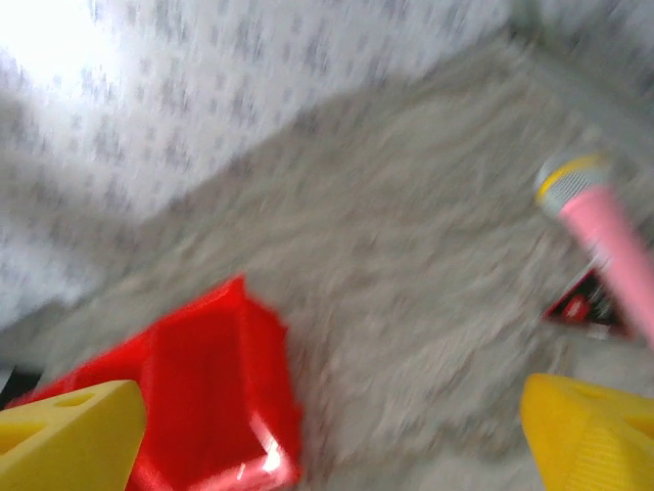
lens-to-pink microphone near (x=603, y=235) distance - 288 millimeters.
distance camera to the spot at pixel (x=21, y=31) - 412 millimeters.
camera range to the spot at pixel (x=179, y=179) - 578 millimeters.
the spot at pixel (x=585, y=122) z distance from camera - 383 millimeters.
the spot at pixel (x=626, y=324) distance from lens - 275 millimeters.
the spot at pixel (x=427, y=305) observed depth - 362 millimeters.
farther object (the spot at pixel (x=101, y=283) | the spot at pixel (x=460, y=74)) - The spot at pixel (x=101, y=283).
